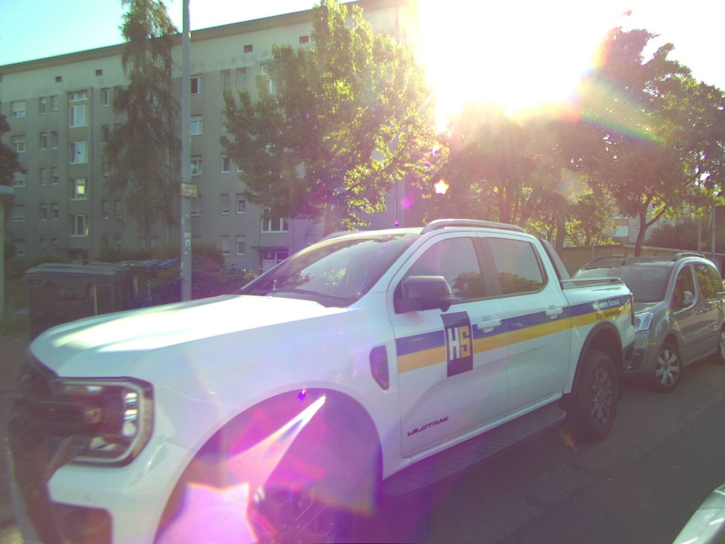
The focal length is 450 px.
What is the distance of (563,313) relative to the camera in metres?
3.55

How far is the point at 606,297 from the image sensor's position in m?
4.08

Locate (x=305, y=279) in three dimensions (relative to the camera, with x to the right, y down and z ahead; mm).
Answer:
(-356, 45, 2799)

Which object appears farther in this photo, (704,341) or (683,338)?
(704,341)

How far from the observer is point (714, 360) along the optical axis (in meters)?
7.37

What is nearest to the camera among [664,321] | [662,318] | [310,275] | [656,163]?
[310,275]

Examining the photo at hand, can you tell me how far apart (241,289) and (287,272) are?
0.52m

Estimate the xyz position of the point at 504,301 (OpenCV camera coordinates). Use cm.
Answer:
(96, 19, 306)

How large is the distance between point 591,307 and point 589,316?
0.11 metres

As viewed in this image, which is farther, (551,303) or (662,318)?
(662,318)

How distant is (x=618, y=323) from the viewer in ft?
13.7

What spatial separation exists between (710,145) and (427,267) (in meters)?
22.4

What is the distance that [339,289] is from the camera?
2596 mm

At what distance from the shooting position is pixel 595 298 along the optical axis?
394 centimetres

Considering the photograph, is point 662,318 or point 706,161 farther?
point 706,161

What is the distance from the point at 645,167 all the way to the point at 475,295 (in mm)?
15071

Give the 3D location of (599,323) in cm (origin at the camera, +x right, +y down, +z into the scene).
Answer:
(205, 42, 388)

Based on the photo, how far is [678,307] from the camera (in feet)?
19.8

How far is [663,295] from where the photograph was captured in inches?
238

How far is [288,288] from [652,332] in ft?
15.5

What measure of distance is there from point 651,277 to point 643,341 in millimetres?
3126

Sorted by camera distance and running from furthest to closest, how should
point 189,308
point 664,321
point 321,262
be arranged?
point 664,321 > point 321,262 > point 189,308

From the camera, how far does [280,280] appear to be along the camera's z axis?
3.11 metres
